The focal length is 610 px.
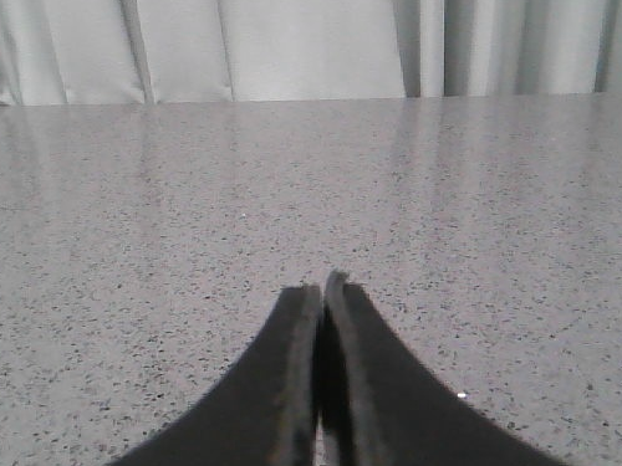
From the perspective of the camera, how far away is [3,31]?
634 mm

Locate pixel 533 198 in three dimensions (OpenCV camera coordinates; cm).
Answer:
(15.0, -2.4, 41.1)

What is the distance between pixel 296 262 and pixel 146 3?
0.400 m

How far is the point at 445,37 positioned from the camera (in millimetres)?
676

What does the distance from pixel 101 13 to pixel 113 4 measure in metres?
0.016

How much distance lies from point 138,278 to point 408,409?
0.269 metres

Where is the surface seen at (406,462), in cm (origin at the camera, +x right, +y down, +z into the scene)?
(1.0, 2.3, 6.4)

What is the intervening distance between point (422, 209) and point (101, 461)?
24.9 cm

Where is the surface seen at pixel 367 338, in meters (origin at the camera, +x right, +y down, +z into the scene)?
(0.009, 0.016, 0.097)

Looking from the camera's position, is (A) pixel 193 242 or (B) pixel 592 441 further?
(A) pixel 193 242

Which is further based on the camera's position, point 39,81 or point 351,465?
point 39,81

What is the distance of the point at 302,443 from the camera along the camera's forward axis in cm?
8.0

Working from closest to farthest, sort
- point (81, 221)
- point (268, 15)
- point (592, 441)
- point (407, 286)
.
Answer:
point (592, 441) < point (407, 286) < point (81, 221) < point (268, 15)

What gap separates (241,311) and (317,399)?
19.5cm

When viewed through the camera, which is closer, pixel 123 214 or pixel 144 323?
pixel 144 323

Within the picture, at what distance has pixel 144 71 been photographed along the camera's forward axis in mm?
647

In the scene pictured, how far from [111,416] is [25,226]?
20.0cm

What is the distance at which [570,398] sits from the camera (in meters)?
0.236

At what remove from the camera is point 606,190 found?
0.419m

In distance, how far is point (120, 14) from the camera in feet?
2.021

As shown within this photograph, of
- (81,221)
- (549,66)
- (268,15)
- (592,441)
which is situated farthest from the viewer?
(549,66)

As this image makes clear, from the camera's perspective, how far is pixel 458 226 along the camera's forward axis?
373 millimetres

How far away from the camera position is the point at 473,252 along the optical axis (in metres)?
0.342
